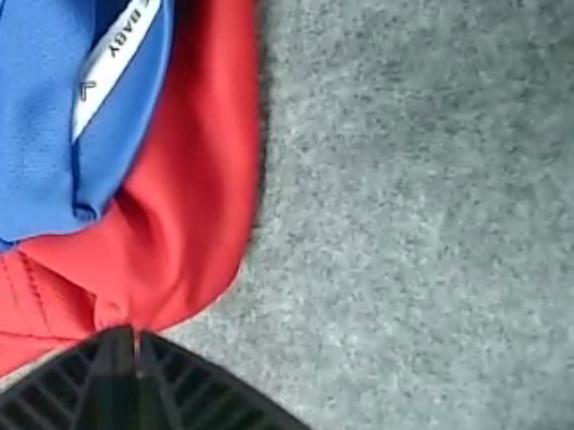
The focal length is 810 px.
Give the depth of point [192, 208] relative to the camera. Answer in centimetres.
19.7
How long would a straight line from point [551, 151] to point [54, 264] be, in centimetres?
12.9
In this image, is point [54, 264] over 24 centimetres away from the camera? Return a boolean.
False
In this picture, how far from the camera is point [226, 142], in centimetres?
20.9
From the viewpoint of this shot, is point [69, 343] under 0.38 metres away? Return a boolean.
True
